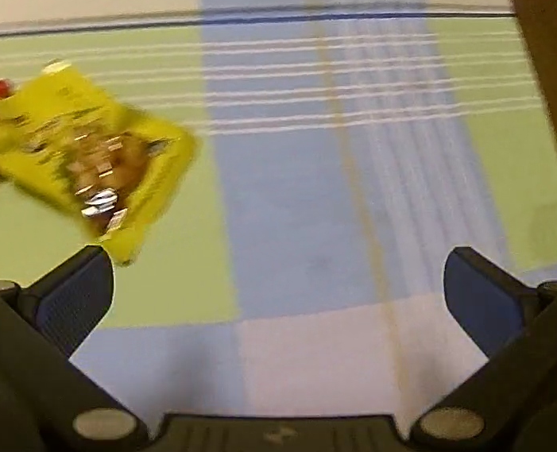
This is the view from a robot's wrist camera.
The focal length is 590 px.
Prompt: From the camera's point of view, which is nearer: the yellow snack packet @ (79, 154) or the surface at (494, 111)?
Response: The yellow snack packet @ (79, 154)

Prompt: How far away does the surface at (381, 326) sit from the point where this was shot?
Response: About 278 mm

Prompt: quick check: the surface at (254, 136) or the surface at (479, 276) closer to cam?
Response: The surface at (479, 276)

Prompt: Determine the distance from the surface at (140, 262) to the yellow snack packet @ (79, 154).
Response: About 59 mm

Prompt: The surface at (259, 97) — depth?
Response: About 317 mm

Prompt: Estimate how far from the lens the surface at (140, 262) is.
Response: About 275 mm

